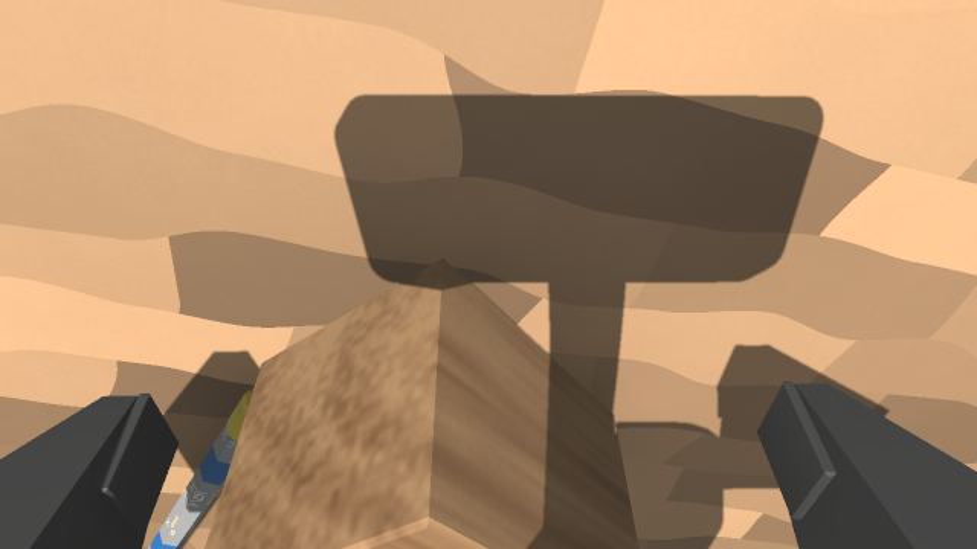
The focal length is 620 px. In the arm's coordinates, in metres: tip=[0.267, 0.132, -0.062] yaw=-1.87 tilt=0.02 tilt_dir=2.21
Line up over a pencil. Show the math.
Pencil: at (203, 482)
Going straight down, the gripper lands at: (472, 306)
Gap right in the image ≈ -0.067 m
Gap up in the image ≈ -0.056 m
Image right, in the arm's axes = (cos(yaw), sin(yaw)) = (cos(-1.87), sin(-1.87)) = (-0.295, -0.956)
Image up, in the arm's axes = (-sin(yaw), cos(yaw)) = (0.956, -0.295)
Move = gap right * image right + gap up * image up = -0.067 * (-0.295, -0.956) + (-0.056) * (0.956, -0.295) = (-0.034, 0.081) m
Target = tip + move = (0.267, 0.132) + (-0.034, 0.081) = (0.233, 0.213) m
Distance to move = sqrt((-0.034)^2 + 0.081^2) = 0.088 m
Already lined up (within 0.02 m)? 0.088 >= 0.02, so no
